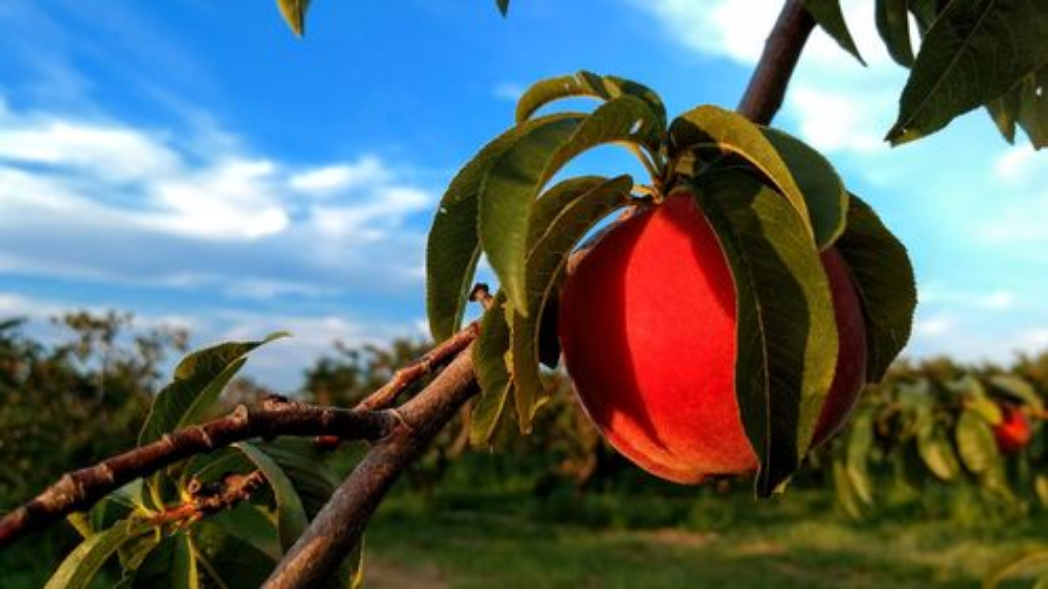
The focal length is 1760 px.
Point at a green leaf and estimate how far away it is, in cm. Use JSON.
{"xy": [774, 319], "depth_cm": 40.0}
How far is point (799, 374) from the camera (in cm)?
40.2
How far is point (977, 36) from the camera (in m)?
0.426
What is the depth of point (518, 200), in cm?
37.7
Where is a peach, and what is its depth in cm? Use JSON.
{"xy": [678, 344], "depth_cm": 42.8}
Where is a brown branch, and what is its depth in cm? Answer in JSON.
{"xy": [374, 478], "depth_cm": 41.4}
